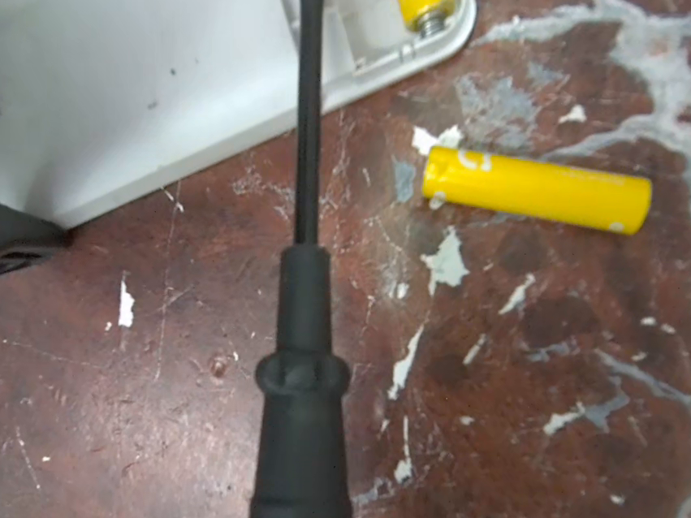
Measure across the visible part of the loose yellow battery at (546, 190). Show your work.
Actual span ~ 4.3 cm
Edge pixels: (425, 170), (649, 208)
Span in the image = sqrt((649 - 425)**2 + (208 - 170)**2) = 227 px
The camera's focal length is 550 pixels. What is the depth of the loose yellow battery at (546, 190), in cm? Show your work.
Distance from the camera = focal length * actual span / span in the image = 550 * 4.3 / 227 = 10.4 cm
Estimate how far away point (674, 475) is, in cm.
11.6
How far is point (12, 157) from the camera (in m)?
0.132
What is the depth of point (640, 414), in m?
0.117
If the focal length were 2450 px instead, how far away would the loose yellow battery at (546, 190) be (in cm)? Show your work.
Distance from the camera = focal length * actual span / span in the image = 2450 * 4.3 / 227 = 46.4 cm
